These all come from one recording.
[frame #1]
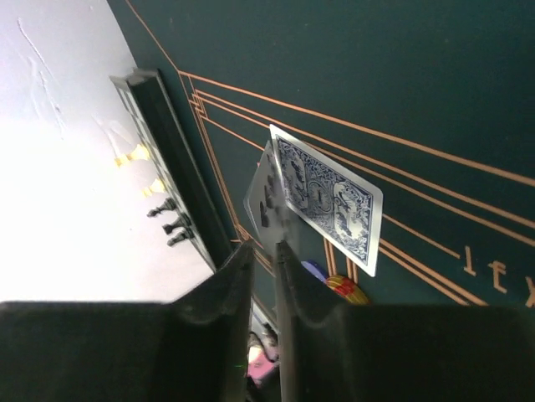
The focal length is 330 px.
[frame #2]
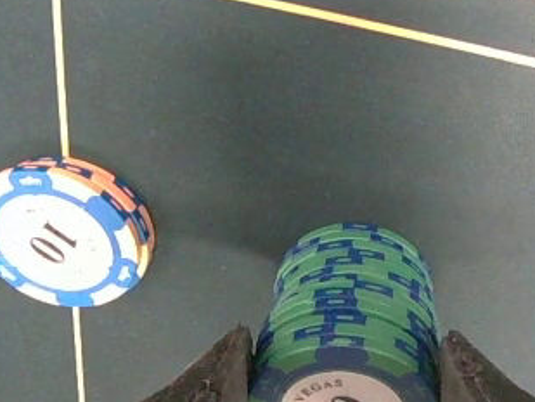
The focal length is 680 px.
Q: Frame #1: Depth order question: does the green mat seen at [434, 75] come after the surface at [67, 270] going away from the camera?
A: no
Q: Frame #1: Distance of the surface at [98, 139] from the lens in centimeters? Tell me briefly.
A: I'd say 51.3 centimetres.
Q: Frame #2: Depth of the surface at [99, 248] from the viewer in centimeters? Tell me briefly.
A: Looks like 16.6 centimetres.
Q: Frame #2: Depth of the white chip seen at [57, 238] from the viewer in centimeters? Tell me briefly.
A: 16.6 centimetres or so.
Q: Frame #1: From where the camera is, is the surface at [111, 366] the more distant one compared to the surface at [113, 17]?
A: no
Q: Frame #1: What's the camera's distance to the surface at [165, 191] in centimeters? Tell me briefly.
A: Approximately 57.0 centimetres.
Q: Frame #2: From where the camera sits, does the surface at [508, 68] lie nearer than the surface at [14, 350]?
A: yes
